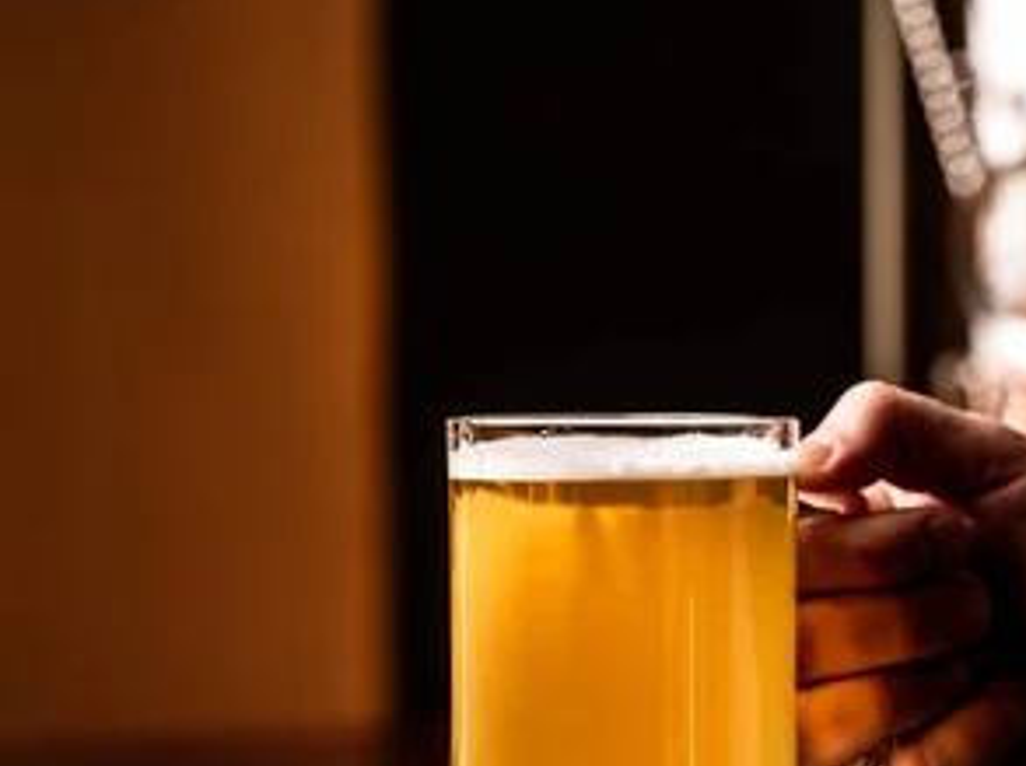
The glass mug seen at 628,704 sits 1.23 m from the camera.
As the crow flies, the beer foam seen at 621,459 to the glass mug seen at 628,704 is 0.06 m.
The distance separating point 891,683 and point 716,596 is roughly 0.09 m.
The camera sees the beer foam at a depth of 1.22 m.
